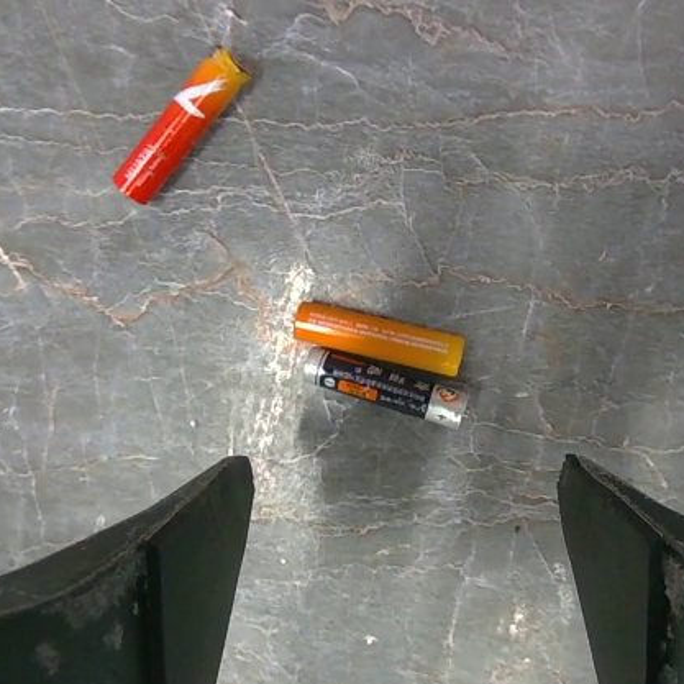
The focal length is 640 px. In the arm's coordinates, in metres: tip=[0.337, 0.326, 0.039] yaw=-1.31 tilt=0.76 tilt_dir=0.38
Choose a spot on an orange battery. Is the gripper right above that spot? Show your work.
Orange battery: pixel (328, 327)
Spot straight below the gripper: (413, 450)
Gap right in the picture ≈ -0.020 m
Gap up in the picture ≈ 0.033 m
Picture right, in the arm's axes = (cos(yaw), sin(yaw)) = (cos(-1.31), sin(-1.31)) = (0.258, -0.966)
Picture up, in the arm's axes = (-sin(yaw), cos(yaw)) = (0.966, 0.258)
Move = gap right × picture right + gap up × picture up = -0.020 × (0.258, -0.966) + 0.033 × (0.966, 0.258) = (0.027, 0.028) m
Target = tip + move = (0.337, 0.326) + (0.027, 0.028) = (0.364, 0.354) m
Length of the move = √(0.027² + 0.028²) = 0.039 m
Lined up (within 0.02 m)? 0.039 ≥ 0.02, so no
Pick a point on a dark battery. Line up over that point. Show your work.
Dark battery: pixel (409, 392)
Spot straight below the gripper: (413, 450)
Gap right in the picture ≈ -0.001 m
Gap up in the picture ≈ 0.017 m
Picture right, in the arm's axes = (cos(yaw), sin(yaw)) = (cos(-1.31), sin(-1.31)) = (0.258, -0.966)
Picture up, in the arm's axes = (-sin(yaw), cos(yaw)) = (0.966, 0.258)
Move = gap right × picture right + gap up × picture up = -0.001 × (0.258, -0.966) + 0.017 × (0.966, 0.258) = (0.016, 0.005) m
Target = tip + move = (0.337, 0.326) + (0.016, 0.005) = (0.353, 0.331) m
Length of the move = √(0.016² + 0.005²) = 0.017 m
Lined up before moving (within 0.02 m)? 0.017 < 0.02, so yes
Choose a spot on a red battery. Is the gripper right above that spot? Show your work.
Red battery: pixel (215, 81)
Spot straight below the gripper: (413, 450)
Gap right in the picture ≈ -0.046 m
Gap up in the picture ≈ 0.092 m
Picture right, in the arm's axes = (cos(yaw), sin(yaw)) = (cos(-1.31), sin(-1.31)) = (0.258, -0.966)
Picture up, in the arm's axes = (-sin(yaw), cos(yaw)) = (0.966, 0.258)
Move = gap right × picture right + gap up × picture up = -0.046 × (0.258, -0.966) + 0.092 × (0.966, 0.258) = (0.077, 0.068) m
Target = tip + move = (0.337, 0.326) + (0.077, 0.068) = (0.414, 0.394) m
Length of the move = √(0.077² + 0.068²) = 0.103 m
Lined up (within 0.02 m)? 0.103 ≥ 0.02, so no
